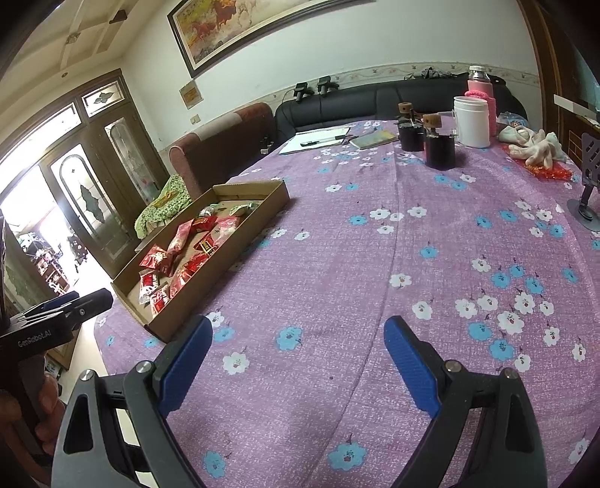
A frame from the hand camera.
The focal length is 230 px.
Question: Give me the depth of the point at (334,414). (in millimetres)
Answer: About 128 millimetres

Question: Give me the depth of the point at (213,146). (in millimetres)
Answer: About 1339 millimetres

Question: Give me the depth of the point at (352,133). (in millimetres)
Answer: About 603 millimetres

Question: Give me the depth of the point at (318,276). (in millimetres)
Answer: About 234 millimetres

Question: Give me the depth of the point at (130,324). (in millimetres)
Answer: About 259 millimetres

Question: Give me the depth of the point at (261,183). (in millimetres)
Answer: About 386 millimetres

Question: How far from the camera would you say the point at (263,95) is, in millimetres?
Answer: About 1690 millimetres

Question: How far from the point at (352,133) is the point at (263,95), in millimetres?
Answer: About 1577 millimetres

